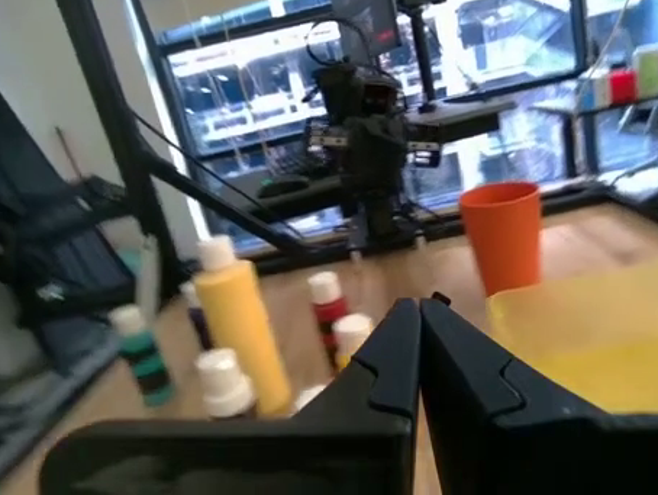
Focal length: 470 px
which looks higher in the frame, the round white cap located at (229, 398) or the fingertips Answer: the fingertips
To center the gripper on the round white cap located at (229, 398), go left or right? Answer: left
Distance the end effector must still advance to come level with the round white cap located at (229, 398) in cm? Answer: 16.9
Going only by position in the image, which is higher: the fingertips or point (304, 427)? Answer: the fingertips
